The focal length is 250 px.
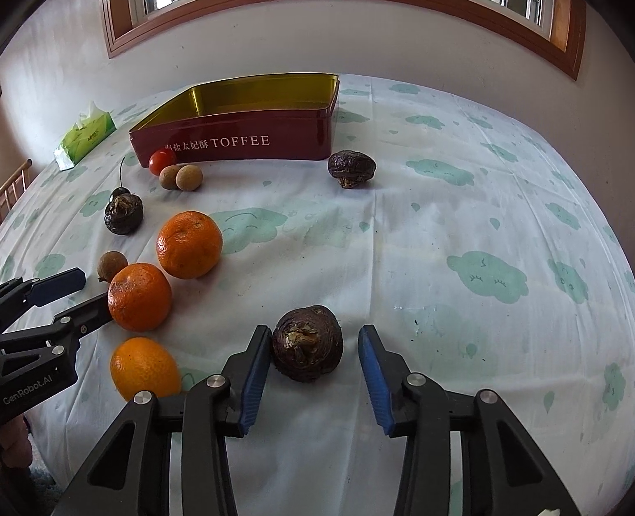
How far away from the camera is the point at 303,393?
10.8cm

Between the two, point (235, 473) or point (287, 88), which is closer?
point (235, 473)

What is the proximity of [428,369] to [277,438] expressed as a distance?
0.083m

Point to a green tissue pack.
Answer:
(84,137)

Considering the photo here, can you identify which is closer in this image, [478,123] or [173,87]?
[478,123]

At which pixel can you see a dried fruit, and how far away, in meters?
[352, 166], 0.181 meters

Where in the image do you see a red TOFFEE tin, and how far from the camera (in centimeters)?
(242, 142), 21.4 centimeters

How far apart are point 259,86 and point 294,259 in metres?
0.301

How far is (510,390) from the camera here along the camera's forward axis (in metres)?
0.100

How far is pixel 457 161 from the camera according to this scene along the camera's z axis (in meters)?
0.238

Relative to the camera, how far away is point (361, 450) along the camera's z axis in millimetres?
90

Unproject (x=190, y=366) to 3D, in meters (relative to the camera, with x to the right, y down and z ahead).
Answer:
(-0.068, 0.058, 0.114)

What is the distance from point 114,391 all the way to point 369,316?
0.161 meters

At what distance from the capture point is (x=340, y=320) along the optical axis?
0.432 feet

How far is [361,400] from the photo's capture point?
0.347 feet

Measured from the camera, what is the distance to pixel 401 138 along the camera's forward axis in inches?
10.33

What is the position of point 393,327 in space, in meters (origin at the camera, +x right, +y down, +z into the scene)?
(0.041, 0.037, 0.128)

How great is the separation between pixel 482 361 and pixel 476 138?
1.074 feet

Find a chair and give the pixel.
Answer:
(7, 194)

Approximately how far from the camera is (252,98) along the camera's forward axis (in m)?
0.317

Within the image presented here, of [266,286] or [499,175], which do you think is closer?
[266,286]
